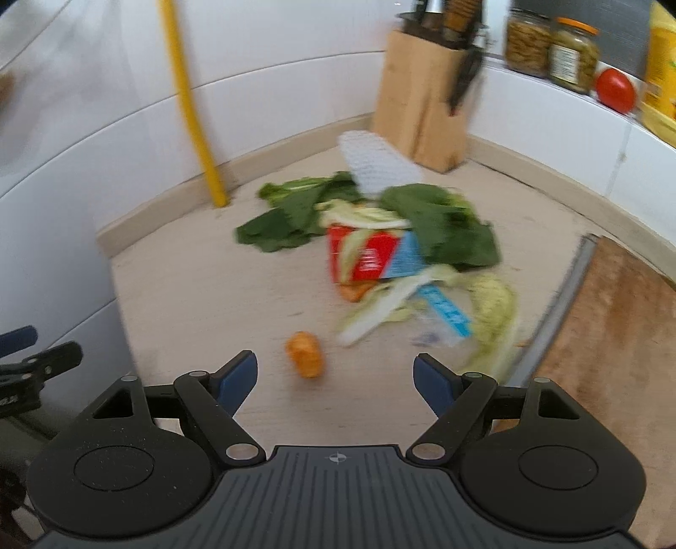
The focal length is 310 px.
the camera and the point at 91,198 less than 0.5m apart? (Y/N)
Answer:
Y
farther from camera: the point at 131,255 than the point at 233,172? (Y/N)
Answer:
N
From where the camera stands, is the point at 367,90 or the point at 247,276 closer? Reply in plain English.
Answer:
Closer: the point at 247,276
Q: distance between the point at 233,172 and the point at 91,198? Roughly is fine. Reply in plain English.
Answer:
Around 0.21m.
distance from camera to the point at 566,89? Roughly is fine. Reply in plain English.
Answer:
Approximately 0.30m.
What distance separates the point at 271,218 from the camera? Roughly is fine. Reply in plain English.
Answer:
0.35m, roughly.
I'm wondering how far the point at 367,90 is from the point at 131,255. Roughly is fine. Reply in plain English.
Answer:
Close to 0.48m.
